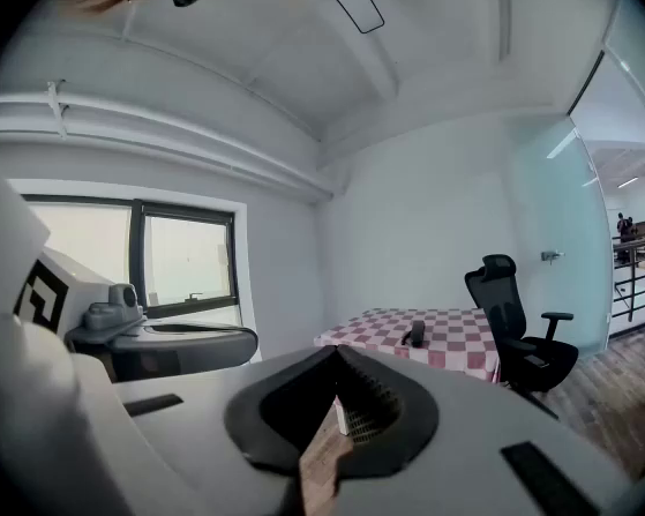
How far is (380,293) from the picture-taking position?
5.943 ft

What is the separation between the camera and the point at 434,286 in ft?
4.814

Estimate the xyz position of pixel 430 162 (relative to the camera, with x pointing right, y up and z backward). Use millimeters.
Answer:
(1067, 969, -1426)

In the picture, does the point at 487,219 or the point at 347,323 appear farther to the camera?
the point at 487,219

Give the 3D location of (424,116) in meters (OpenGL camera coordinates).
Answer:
(1.089, 1.588, -1.428)

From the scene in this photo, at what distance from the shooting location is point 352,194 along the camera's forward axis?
6.520 feet

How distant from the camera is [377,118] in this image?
69.92 inches

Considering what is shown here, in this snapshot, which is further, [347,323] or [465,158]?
[465,158]

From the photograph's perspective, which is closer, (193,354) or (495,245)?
(193,354)

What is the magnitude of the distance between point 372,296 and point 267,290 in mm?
1116

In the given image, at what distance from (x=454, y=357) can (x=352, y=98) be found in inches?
113.91

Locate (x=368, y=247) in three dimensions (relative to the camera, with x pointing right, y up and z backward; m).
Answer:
(0.510, 0.116, -1.883)

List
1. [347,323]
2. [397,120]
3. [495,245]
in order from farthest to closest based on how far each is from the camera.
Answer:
[397,120]
[495,245]
[347,323]

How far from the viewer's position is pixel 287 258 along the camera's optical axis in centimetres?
190.9

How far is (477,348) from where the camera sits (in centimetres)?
45.6

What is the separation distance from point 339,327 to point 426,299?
41.43 inches

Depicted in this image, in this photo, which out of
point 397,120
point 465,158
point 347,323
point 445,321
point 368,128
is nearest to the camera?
point 445,321

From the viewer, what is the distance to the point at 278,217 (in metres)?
1.858

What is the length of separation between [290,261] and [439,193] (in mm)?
1691

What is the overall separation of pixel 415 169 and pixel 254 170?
1.555m

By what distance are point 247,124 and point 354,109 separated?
57.69 inches

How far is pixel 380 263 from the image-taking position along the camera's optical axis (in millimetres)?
1807

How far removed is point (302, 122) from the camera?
216.4cm
